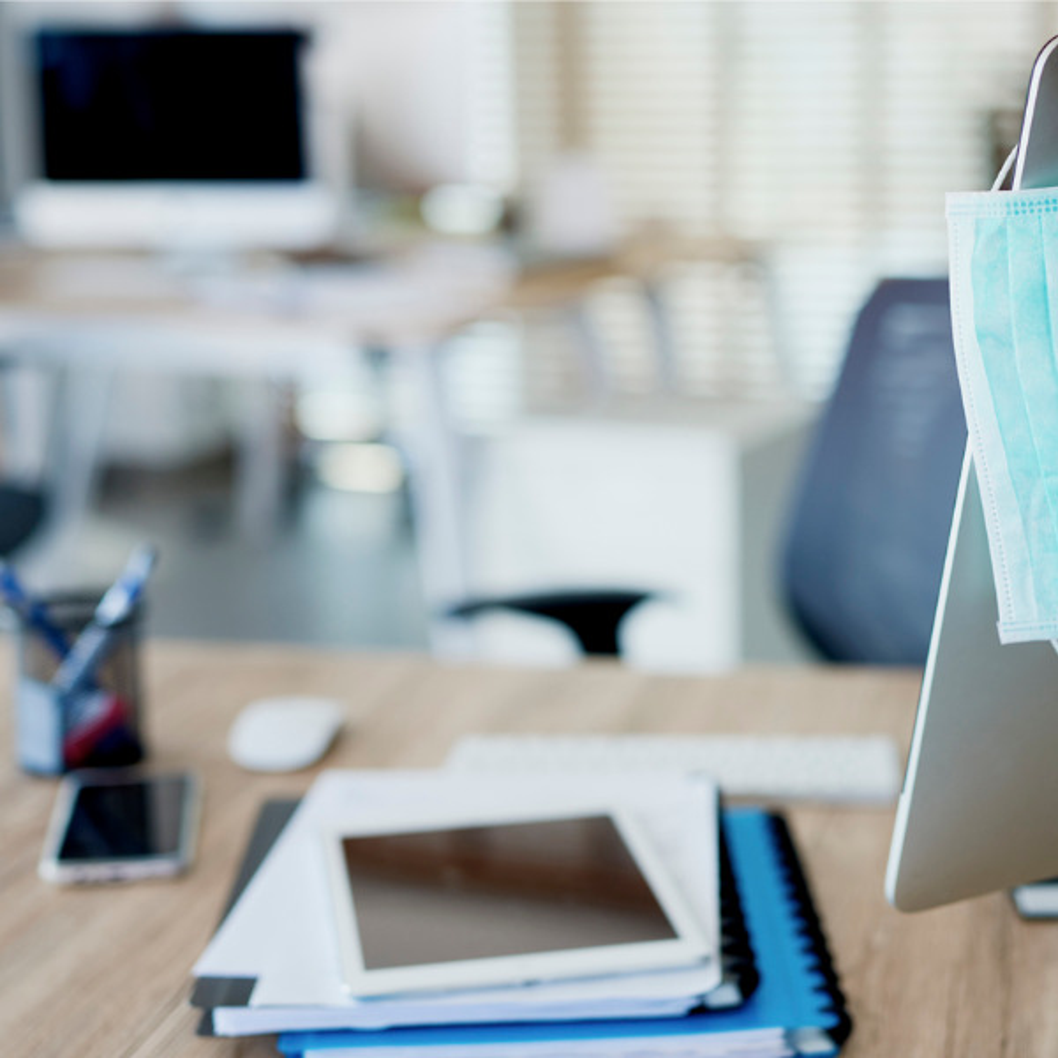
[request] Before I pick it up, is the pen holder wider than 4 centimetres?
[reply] yes
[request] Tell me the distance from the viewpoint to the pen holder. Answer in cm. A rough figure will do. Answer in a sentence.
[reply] It's roughly 137 centimetres from the lens.
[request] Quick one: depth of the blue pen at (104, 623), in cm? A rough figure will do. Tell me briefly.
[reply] About 136 centimetres.
